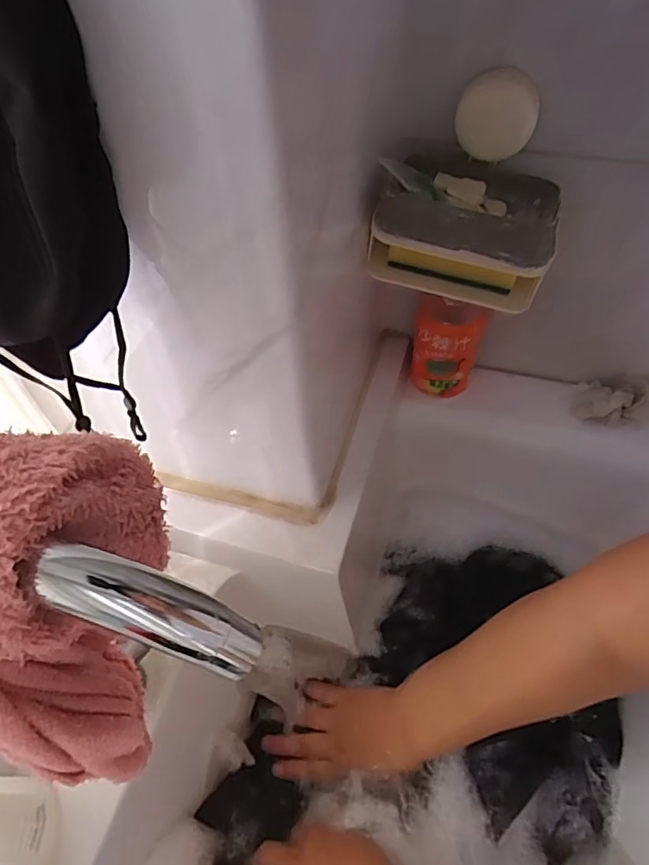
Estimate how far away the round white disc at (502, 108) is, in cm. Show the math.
Edge pixels: (497, 67), (497, 162)
Real span ~ 6.6 cm
Apparent span = 162 - 67 = 95 px
Focal length ~ 540 px
Depth = focal length * real span / apparent span = 540 * 6.6 / 95 = 37.5 cm
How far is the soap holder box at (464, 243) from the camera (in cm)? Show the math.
Edge pixels: (373, 209), (555, 254)
Real span ~ 14.0 cm
Apparent span = sqrt((555 - 373)**2 + (254 - 209)**2) = 187 px
Depth = focal length * real span / apparent span = 540 * 14.0 / 187 = 40.4 cm
